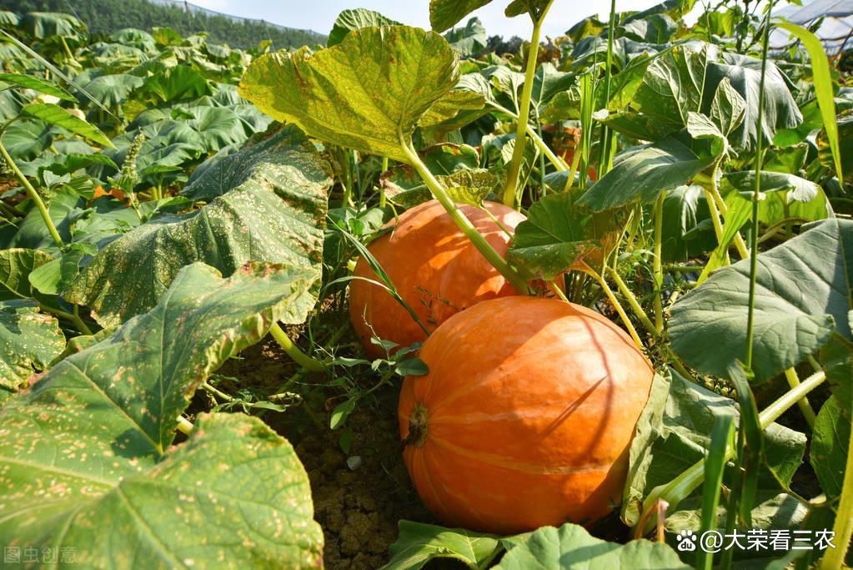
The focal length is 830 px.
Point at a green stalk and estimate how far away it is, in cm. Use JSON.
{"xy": [698, 467], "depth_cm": 91.7}
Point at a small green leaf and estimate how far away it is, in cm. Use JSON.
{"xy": [358, 87], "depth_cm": 119.4}
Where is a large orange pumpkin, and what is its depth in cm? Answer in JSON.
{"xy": [524, 416], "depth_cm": 104.8}
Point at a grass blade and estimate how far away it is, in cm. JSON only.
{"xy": [820, 86], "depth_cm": 89.5}
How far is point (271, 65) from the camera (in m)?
1.22
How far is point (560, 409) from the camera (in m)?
1.04
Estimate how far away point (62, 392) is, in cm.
89.3
